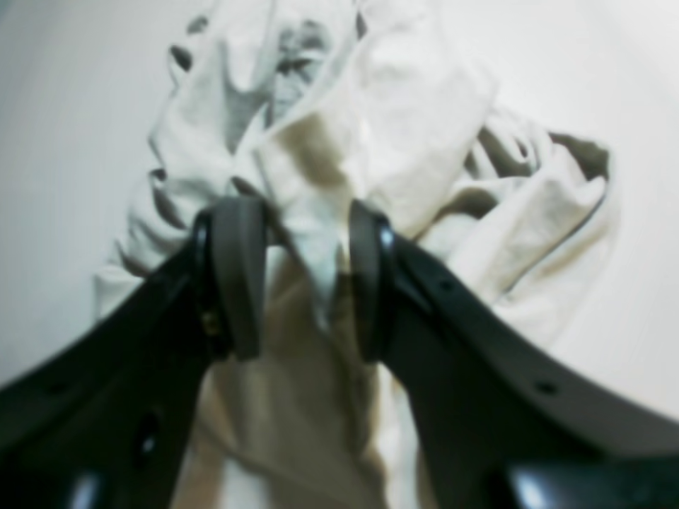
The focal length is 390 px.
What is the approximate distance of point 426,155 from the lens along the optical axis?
6.16 inches

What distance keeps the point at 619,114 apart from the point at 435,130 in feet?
0.53

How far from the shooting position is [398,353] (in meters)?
0.09

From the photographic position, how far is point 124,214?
0.701 feet

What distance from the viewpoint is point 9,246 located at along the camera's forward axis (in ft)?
0.68

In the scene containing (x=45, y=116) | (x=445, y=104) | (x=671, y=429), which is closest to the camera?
(x=671, y=429)

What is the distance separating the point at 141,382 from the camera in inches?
2.50

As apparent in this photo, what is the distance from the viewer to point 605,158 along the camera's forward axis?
0.19 meters

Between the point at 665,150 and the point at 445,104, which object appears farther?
the point at 665,150

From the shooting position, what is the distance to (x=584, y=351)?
193mm

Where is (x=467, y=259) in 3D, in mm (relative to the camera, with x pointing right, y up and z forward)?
(52, -2, 166)

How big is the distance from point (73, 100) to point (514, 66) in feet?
0.95

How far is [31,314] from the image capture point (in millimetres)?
197

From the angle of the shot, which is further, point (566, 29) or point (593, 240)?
point (566, 29)

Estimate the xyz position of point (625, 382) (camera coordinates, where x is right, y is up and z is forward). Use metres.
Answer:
(0.129, -0.058, 0.187)

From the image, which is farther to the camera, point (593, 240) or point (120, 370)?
point (593, 240)

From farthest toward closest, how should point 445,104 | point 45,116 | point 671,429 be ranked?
point 45,116, point 445,104, point 671,429

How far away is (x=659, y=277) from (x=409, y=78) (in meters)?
0.16

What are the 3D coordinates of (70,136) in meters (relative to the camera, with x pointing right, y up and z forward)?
(-0.172, 0.075, 0.233)

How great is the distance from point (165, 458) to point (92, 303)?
161 mm

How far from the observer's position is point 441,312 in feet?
0.24

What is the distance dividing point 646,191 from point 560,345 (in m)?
0.11

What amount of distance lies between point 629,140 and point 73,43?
371 mm
